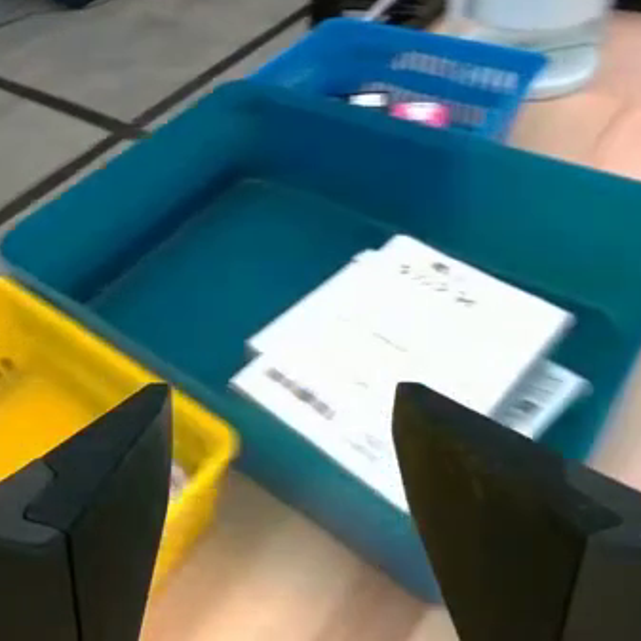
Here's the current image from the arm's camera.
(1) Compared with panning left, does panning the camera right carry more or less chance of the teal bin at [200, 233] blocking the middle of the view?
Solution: less
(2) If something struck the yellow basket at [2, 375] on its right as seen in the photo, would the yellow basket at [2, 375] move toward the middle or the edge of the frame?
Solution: the edge
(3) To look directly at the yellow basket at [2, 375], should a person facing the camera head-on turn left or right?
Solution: right
